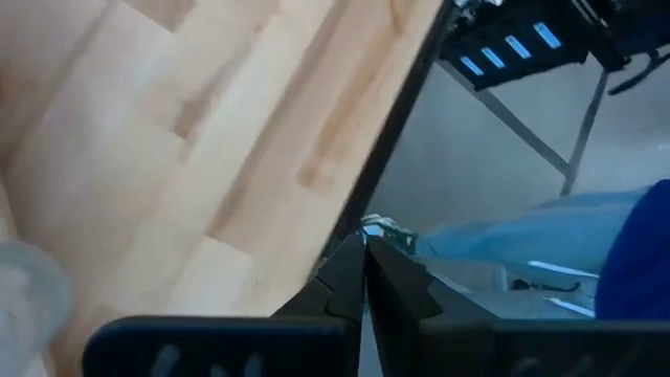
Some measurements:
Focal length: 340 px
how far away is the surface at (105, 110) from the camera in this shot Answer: 22.8 cm
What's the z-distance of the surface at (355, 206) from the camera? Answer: 31.2 cm
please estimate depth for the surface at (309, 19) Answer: 28.9 cm
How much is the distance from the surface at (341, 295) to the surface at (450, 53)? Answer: 59.4 cm
